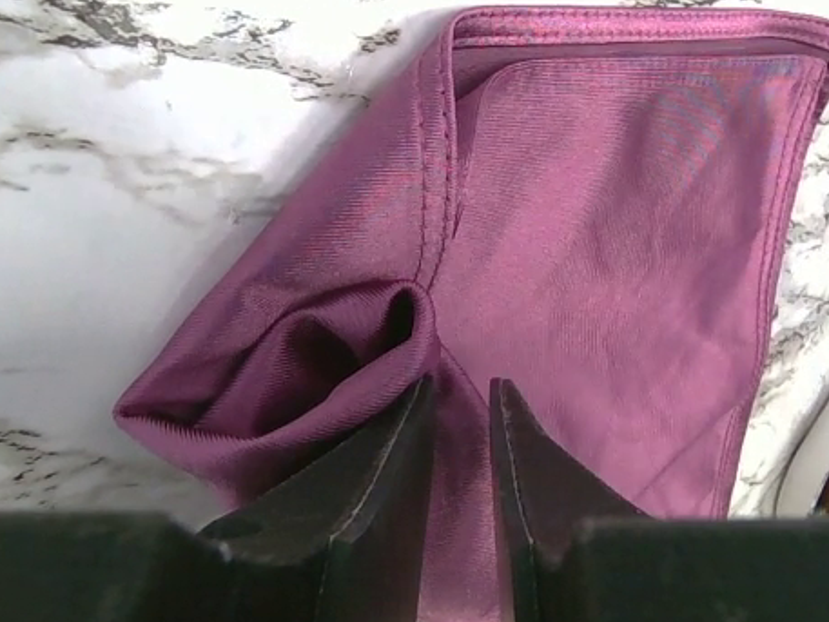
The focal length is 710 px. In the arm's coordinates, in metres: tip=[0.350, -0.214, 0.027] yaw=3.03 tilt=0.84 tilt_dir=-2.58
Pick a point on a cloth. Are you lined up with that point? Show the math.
Cloth: at (554, 207)
Going straight down, the gripper lands at: (436, 382)
Error right in the picture ≈ 0.039 m
Error up in the picture ≈ 0.032 m
Picture right, in the arm's axes = (cos(yaw), sin(yaw)) = (cos(3.03), sin(3.03)) = (-0.994, 0.111)
Picture up, in the arm's axes = (-sin(yaw), cos(yaw)) = (-0.111, -0.994)
Move = error right × picture right + error up × picture up = 0.039 × (-0.994, 0.111) + 0.032 × (-0.111, -0.994) = (-0.042, -0.027) m
Goal = tip + move = (0.350, -0.214) + (-0.042, -0.027) = (0.308, -0.241) m
Length of the move = √((-0.042)² + (-0.027)²) = 0.050 m
Lined up (within 0.02 m)? 0.050 ≥ 0.02, so no
